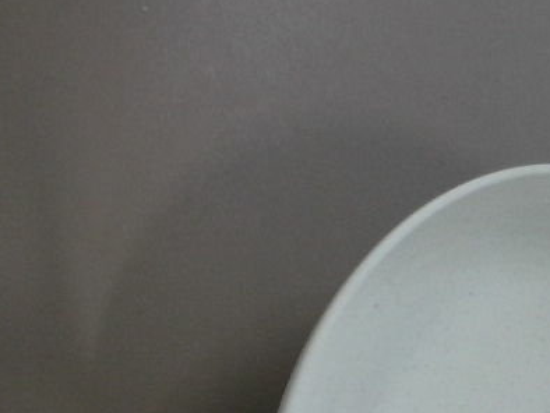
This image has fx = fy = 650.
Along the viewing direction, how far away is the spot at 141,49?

About 20.9 cm.

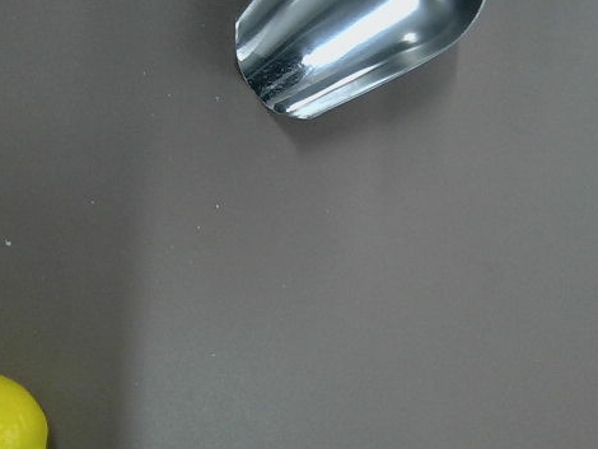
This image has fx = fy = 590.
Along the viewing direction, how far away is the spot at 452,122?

About 35.6 cm.

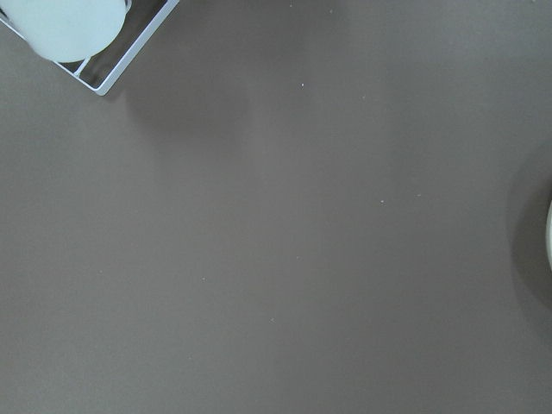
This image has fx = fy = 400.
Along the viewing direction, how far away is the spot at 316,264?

About 37.4 cm.

